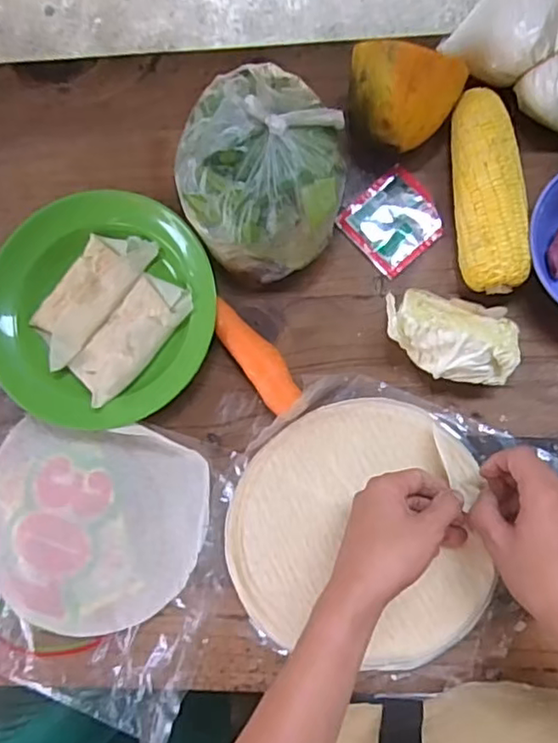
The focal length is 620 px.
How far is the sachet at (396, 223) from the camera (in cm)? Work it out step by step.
Endpoints: (361, 251), (427, 192)
Actual size ~ 8.2 cm
Apparent size = sqrt((427 - 361)**2 + (251 - 192)**2) = 89 px
Distance from the camera = focal length * actual size / apparent size = 620 * 8.2 / 89 = 57.1 cm
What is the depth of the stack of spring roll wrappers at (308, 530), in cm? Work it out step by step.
Endpoints: (362, 398), (362, 670)
Actual size ~ 23.1 cm
Apparent size = 670 - 398 = 272 px
Distance from the camera = focal length * actual size / apparent size = 620 * 23.1 / 272 = 52.7 cm
